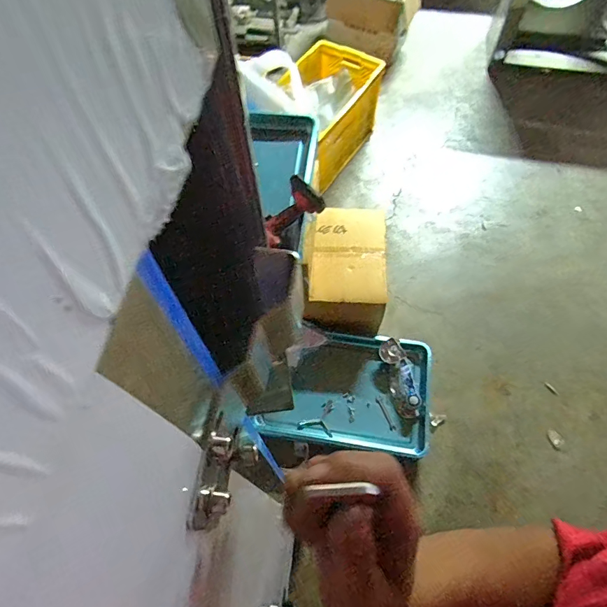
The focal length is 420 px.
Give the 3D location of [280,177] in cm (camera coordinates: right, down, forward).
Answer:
(-6.8, -37.3, 124.5)

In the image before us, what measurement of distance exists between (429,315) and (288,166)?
758 millimetres

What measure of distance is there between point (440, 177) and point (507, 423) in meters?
1.08

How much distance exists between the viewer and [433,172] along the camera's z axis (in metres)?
1.90

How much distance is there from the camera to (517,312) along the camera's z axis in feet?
5.02

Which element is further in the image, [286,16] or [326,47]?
[286,16]

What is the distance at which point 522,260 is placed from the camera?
5.267 feet

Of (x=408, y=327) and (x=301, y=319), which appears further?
(x=408, y=327)

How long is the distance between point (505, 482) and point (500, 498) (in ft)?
0.20

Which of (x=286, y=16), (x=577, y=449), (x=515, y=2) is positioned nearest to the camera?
(x=577, y=449)

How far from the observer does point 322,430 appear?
4.362 ft

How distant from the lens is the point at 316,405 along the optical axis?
4.493 feet

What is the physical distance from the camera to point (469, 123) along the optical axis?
6.411 ft

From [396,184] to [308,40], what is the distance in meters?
1.01

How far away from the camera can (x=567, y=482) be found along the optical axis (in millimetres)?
1339

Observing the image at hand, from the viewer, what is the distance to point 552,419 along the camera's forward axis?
1422mm

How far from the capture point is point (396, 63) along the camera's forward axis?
2.19m

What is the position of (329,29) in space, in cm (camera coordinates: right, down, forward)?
(13.2, -141.8, 216.2)

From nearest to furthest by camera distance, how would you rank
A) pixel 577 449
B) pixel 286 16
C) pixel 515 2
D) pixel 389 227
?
pixel 577 449 < pixel 389 227 < pixel 515 2 < pixel 286 16

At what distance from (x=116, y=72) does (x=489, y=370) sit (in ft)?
5.27

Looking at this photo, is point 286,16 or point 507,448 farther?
point 286,16

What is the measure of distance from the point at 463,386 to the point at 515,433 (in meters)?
0.21

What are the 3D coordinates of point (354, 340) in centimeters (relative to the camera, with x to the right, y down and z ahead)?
(17.2, 12.7, 141.9)
